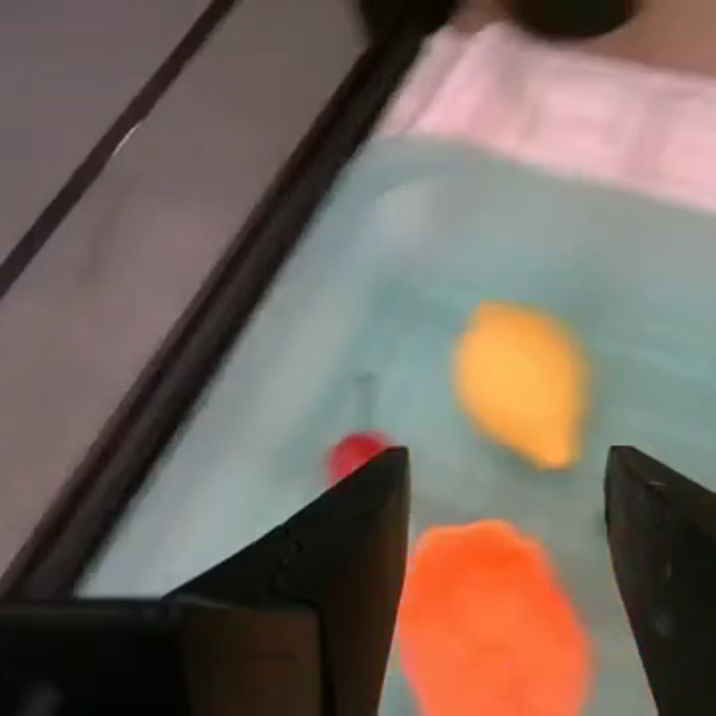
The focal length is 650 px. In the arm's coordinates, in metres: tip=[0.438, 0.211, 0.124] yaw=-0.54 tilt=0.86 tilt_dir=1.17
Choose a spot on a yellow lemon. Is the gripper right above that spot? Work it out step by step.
Yellow lemon: pixel (520, 358)
Going straight down, the gripper lands at: (537, 573)
Gap right in the picture ≈ -0.002 m
Gap up in the picture ≈ 0.065 m
Picture right, in the arm's axes = (cos(yaw), sin(yaw)) = (cos(-0.54), sin(-0.54)) = (0.858, -0.514)
Picture up, in the arm's axes = (-sin(yaw), cos(yaw)) = (0.514, 0.858)
Move = gap right × picture right + gap up × picture up = -0.002 × (0.858, -0.514) + 0.065 × (0.514, 0.858) = (0.032, 0.057) m
Goal = tip + move = (0.438, 0.211) + (0.032, 0.057) = (0.470, 0.268) m
Distance to move = √(0.032² + 0.057²) = 0.065 m
Lined up (within 0.02 m)? 0.065 ≥ 0.02, so no
